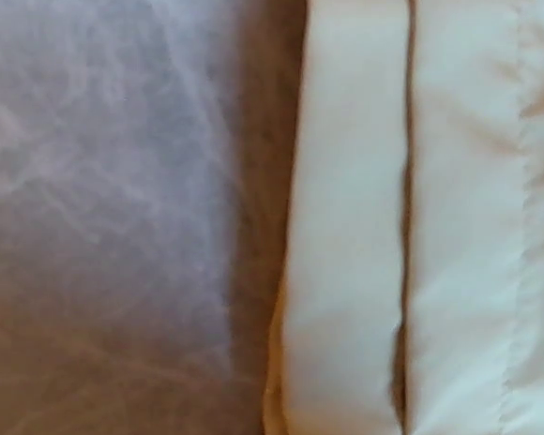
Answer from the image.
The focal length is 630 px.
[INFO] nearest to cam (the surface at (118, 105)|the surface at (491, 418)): The surface at (118, 105)
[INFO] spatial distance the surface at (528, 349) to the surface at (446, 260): 0.024 m
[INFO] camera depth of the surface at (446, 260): 0.088 m
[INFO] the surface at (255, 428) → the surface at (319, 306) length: 0.021 m
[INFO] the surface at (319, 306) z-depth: 0.084 m
